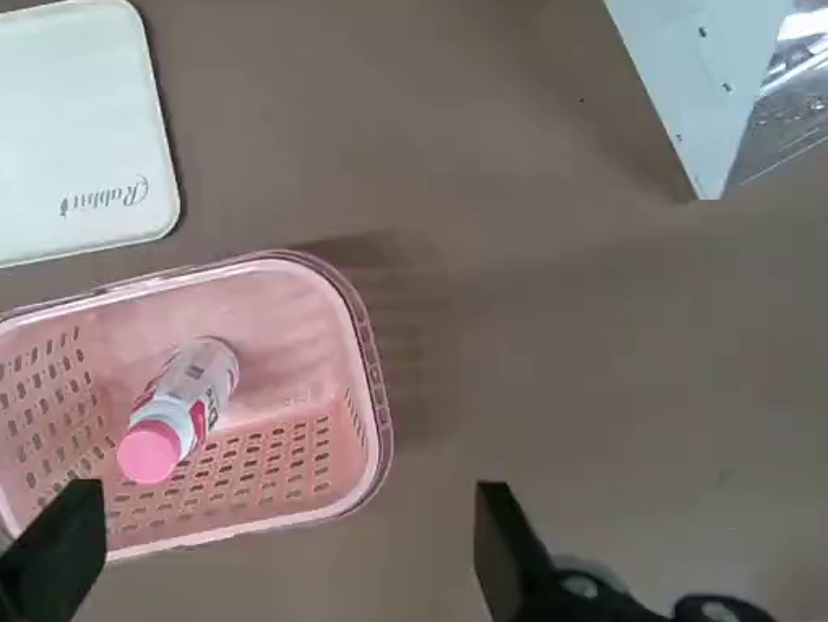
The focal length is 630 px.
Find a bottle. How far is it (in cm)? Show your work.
Position in the image: (179, 408)
Edges: (146, 387), (206, 434)
Apparent span = sqrt((206 - 146)^2 + (434 - 387)^2) = 76 px
True span ≈ 5.7 cm
Depth = focal length * true span / apparent span = 630 * 5.7 / 76 = 47.2 cm
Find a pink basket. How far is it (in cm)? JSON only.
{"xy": [49, 379], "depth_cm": 53.4}
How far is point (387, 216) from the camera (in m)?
0.588
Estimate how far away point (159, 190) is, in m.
0.582
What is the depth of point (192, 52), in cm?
56.8
